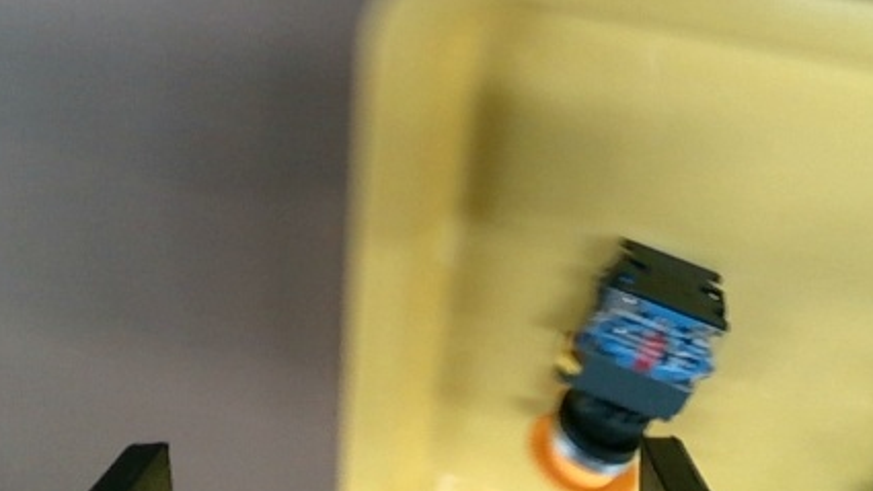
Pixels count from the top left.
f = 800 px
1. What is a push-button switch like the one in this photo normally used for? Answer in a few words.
Controlling an electrical circuit or machine
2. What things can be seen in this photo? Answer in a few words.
A yellow tray, a push-button switch and dark gripper tips
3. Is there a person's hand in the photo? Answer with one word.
No
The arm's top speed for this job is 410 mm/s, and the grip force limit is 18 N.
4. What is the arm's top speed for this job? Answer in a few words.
410 mm/s
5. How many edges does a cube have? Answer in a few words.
12 edges
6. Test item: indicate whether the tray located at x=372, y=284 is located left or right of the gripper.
left
